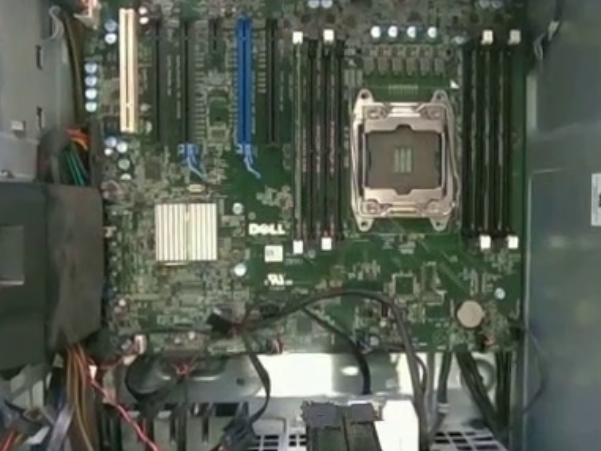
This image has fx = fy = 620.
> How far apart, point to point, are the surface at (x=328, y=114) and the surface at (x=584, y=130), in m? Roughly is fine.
0.18
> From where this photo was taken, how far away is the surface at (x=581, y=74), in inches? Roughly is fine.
15
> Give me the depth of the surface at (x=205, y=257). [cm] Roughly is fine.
46
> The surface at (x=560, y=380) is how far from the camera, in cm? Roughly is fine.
40
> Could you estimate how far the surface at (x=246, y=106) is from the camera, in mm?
457
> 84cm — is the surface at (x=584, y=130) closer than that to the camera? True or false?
true
